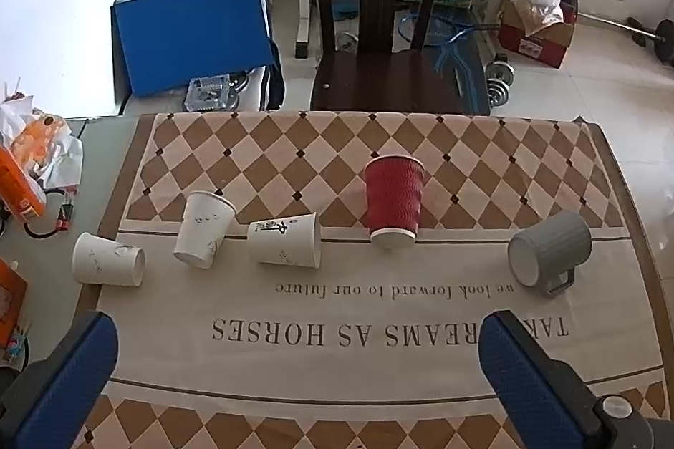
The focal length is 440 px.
The width of the red ribbed paper cup is three inches.
The distance between the lens and the red ribbed paper cup is twenty-three inches.
The object referred to as the red ribbed paper cup is roughly five inches long.
Of the grey mug and the dark wooden chair, the more remote from the camera is the dark wooden chair.
The distance between the lens and the checked cloth is nineteen inches.
